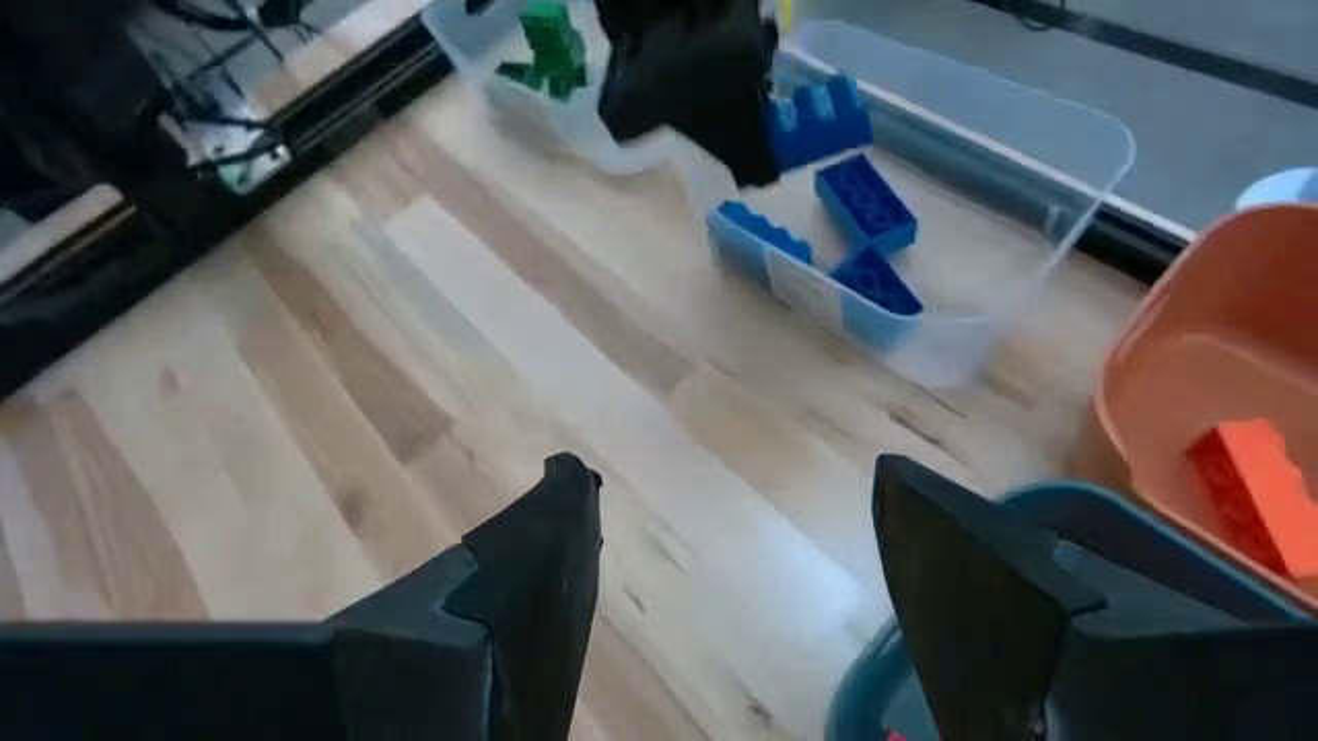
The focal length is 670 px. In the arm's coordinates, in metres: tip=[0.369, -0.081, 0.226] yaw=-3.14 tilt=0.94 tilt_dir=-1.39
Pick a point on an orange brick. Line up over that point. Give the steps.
Orange brick: at (1246, 474)
Spot straight below the gripper: (814, 684)
Offset right in the picture ≈ 0.183 m
Offset up in the picture ≈ 0.069 m
Picture right, in the arm's axes = (cos(yaw), sin(yaw)) = (cos(-3.14), sin(-3.14)) = (-1.000, -0.002)
Picture up, in the arm's axes = (-sin(yaw), cos(yaw)) = (0.002, -1.000)
Move = offset right * picture right + offset up * picture up = 0.183 * (-1.000, -0.002) + 0.069 * (0.002, -1.000) = (-0.183, -0.069) m
Goal = tip + move = (0.369, -0.081) + (-0.183, -0.069) = (0.186, -0.150) m
Length of the move = sqrt((-0.183)^2 + (-0.069)^2) = 0.196 m
Lined up already (within 0.02 m)? 0.196 >= 0.02, so no
